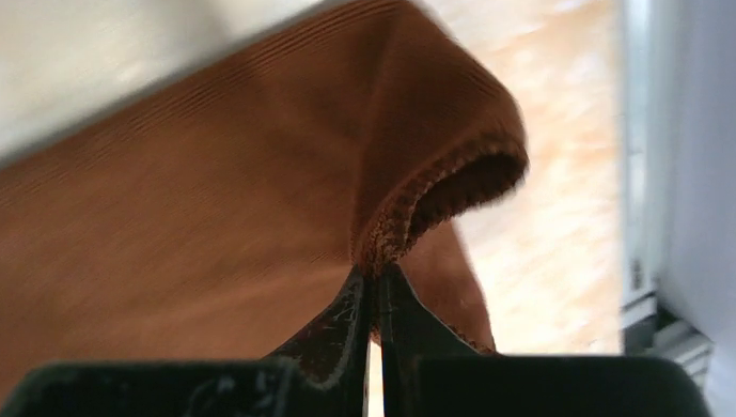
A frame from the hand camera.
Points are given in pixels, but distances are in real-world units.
Any idea how far the spot at pixel <583, 262> is from the spot at pixel <531, 313>? Tell me briefly.
=> Somewhere around 1.8 inches.
What distance is there between the spot at pixel <99, 184> and the spot at pixel <245, 225>? Tell me briefly.
=> 2.1 inches
Given the spot at pixel <197, 350> and the spot at pixel <531, 313>, return the one closer to the camera. Tell me briefly.
=> The spot at pixel <197, 350>.
Say the depth of the spot at pixel <245, 225>. Tell me briefly.
=> I'd say 7.7 inches.
Which has the lower depth value, the spot at pixel <582, 61> or the spot at pixel <115, 165>? Tell me briefly.
=> It's the spot at pixel <115, 165>.
distance camera the spot at pixel <583, 262>
Tell me briefly.
=> Estimated at 10.9 inches.
For this image, determine the depth of the spot at pixel <99, 184>. Tell me briefly.
=> About 6.7 inches from the camera.
